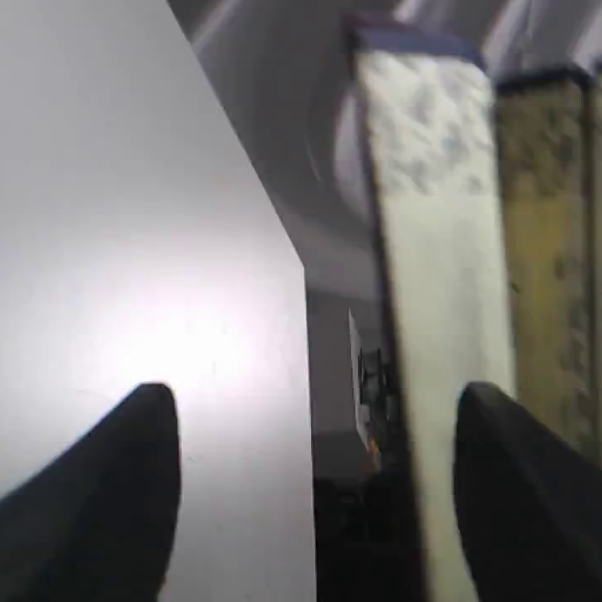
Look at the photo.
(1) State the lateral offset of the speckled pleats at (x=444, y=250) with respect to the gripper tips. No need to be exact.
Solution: For the speckled pleats at (x=444, y=250): 1 inch to the right.
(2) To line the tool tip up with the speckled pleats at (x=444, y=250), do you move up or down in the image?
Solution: I'd say up.
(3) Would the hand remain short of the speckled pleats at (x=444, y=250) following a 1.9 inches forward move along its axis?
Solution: no
